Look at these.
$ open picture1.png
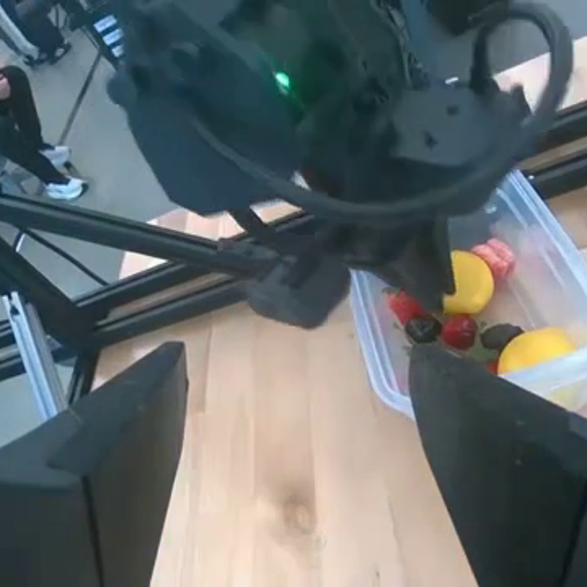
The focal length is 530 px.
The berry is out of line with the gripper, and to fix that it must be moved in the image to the left.
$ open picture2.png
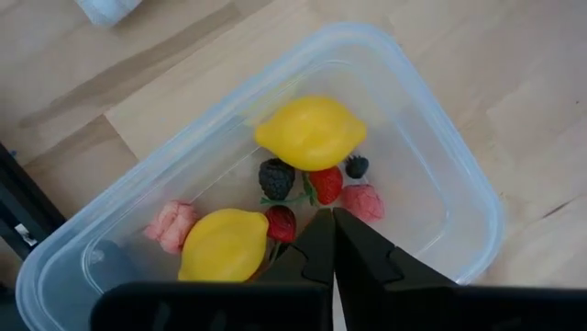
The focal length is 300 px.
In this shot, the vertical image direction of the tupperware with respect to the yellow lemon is up.
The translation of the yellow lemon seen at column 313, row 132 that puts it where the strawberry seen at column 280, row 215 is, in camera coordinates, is 1.9 centimeters left, 4.9 centimeters down and 2.0 centimeters forward.
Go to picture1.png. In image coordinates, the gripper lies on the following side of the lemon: left.
